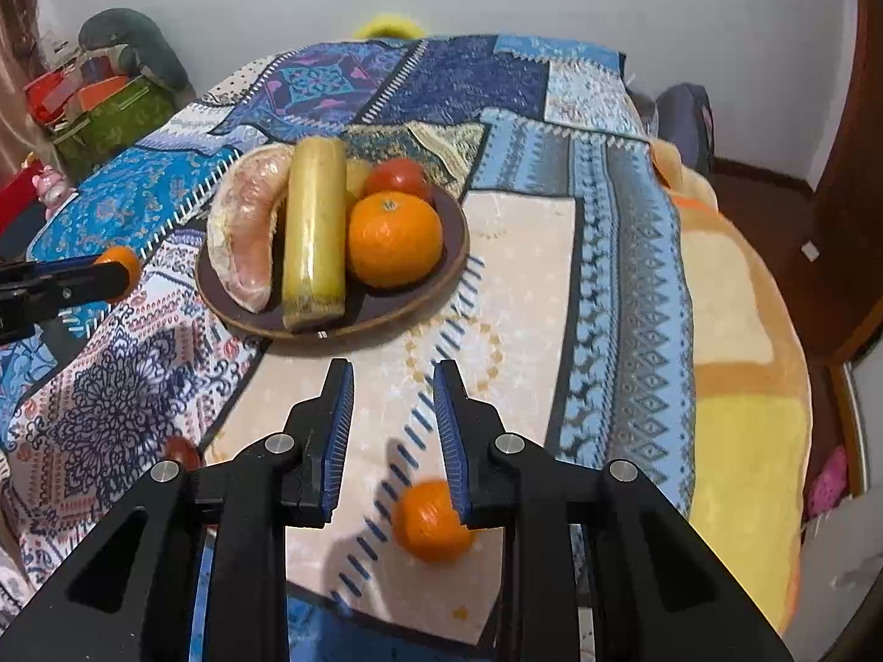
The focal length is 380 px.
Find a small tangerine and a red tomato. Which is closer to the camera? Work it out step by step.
Small tangerine: pixel (431, 521), depth ≈ 12.4 cm
Red tomato: pixel (400, 176), depth ≈ 25.8 cm
Depths: 12.4 < 25.8
Answer: small tangerine
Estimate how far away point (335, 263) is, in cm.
19.5
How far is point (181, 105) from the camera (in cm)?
140.9
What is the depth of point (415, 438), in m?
0.176
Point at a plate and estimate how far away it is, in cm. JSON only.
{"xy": [450, 267], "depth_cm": 22.5}
